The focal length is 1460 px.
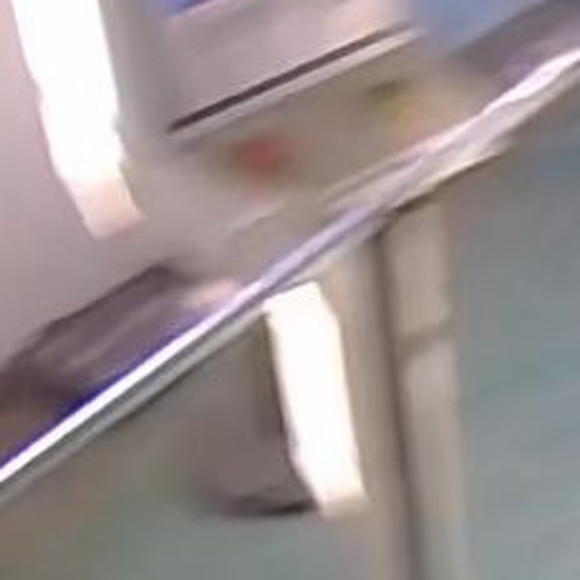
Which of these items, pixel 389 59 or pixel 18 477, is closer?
pixel 18 477

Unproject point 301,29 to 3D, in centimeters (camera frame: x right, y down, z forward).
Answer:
(1.1, -26.3, 152.2)

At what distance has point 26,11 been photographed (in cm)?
149.4

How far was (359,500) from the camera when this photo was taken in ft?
5.60

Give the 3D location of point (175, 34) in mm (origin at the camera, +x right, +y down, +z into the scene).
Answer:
(-109, -241, 1415)

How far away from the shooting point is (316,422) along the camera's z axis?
1736 mm

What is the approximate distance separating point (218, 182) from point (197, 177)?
0.02 meters

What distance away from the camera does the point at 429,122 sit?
5.392 feet

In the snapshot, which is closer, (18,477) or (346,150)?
(18,477)

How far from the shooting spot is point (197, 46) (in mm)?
1432

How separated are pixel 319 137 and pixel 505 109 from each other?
0.24 m

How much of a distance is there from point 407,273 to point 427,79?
0.40 metres

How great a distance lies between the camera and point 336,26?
1554mm

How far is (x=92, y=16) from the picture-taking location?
1.46 meters

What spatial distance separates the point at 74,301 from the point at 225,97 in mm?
1467

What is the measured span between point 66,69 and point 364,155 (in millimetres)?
331

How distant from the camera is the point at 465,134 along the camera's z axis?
1.38 meters

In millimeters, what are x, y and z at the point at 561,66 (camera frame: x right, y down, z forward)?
(271, -222, 1514)

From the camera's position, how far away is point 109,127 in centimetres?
151.5

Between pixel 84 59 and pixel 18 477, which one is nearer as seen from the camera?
pixel 18 477

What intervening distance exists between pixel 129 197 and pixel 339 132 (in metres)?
0.24
